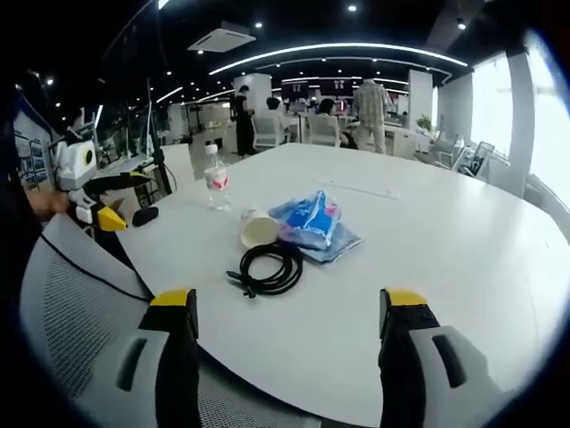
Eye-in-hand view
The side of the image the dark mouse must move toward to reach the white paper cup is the right.
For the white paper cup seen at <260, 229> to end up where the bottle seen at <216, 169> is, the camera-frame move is 13 cm to the left, 14 cm up and 10 cm forward.
